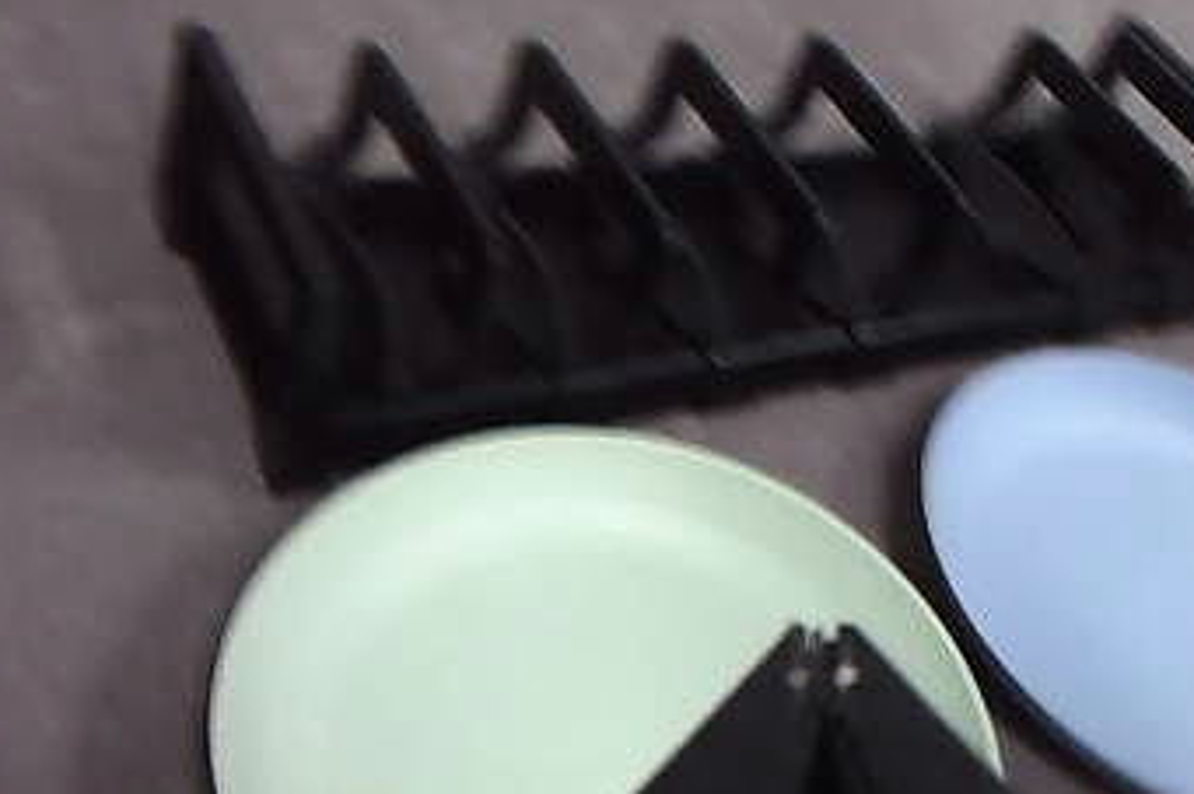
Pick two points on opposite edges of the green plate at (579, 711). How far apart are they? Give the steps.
Real size ≈ 19.3 cm
Edges: (214, 787), (876, 550)
Apparent size = √((876 − 214)² + (787 − 550)²) = 703 px
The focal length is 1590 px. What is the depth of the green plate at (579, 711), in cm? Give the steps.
Depth = focal length × real size ÷ apparent size = 1590 × 19.3 ÷ 703 = 43.7 cm
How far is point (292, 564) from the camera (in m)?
0.405
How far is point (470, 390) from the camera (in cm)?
46.5
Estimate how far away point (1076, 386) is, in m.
0.587
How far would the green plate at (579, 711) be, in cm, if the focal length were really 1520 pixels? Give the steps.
Depth = focal length × real size ÷ apparent size = 1520 × 19.3 ÷ 703 = 41.7 cm
